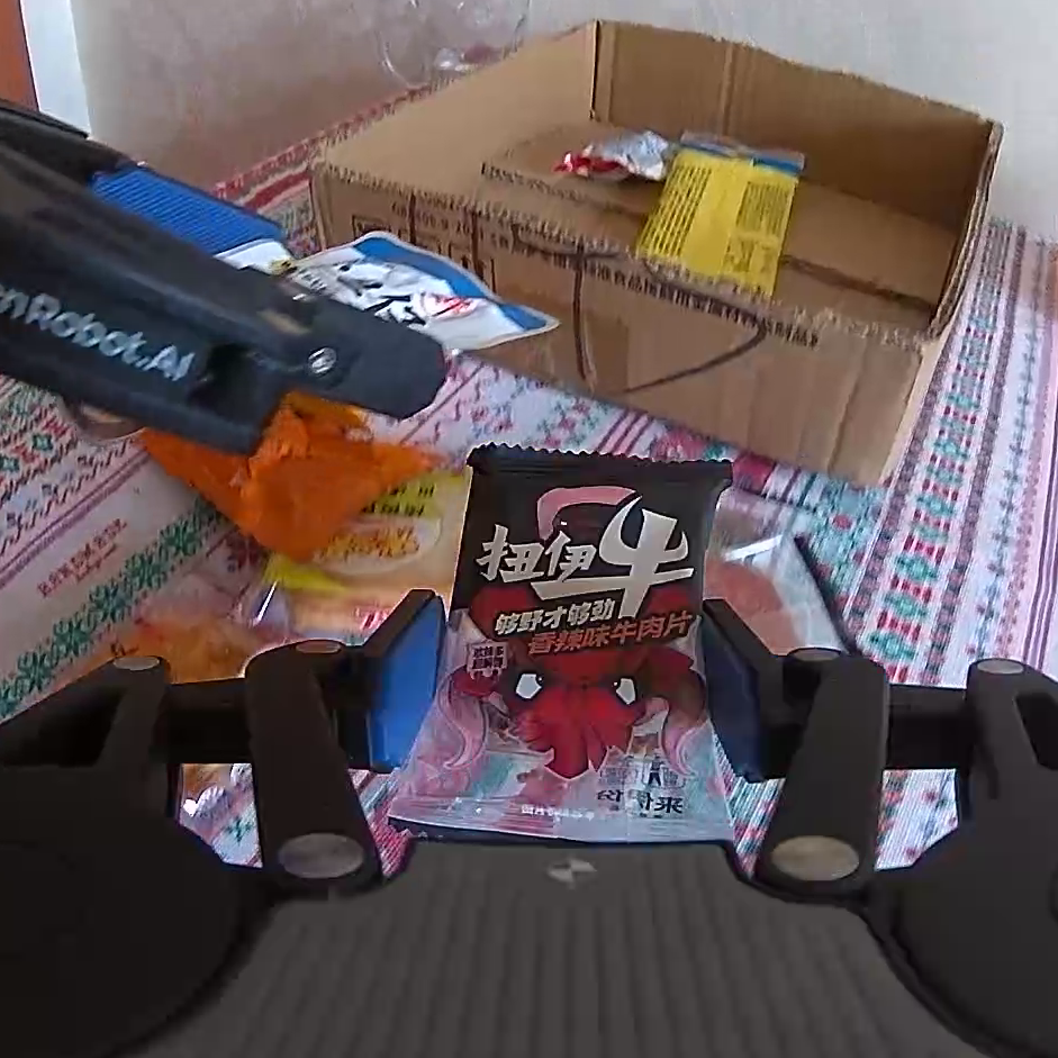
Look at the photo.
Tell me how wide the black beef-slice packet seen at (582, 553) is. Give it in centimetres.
4.3 centimetres
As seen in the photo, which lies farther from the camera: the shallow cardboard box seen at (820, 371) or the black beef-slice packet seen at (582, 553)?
the shallow cardboard box
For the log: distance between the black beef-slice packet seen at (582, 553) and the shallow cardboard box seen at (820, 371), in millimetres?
138 millimetres
